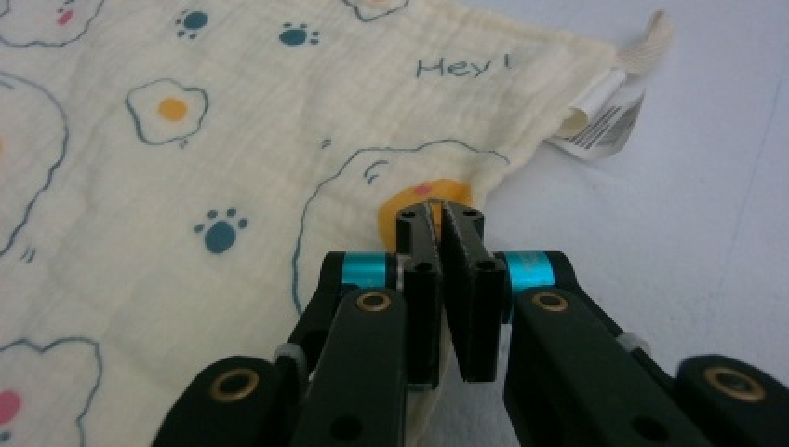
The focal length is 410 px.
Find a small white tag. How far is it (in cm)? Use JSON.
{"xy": [592, 144], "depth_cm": 12.9}
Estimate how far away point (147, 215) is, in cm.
12.8
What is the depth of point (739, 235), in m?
0.113
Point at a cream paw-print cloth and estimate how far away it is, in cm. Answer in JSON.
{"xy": [227, 131], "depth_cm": 14.2}
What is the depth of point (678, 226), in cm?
11.5
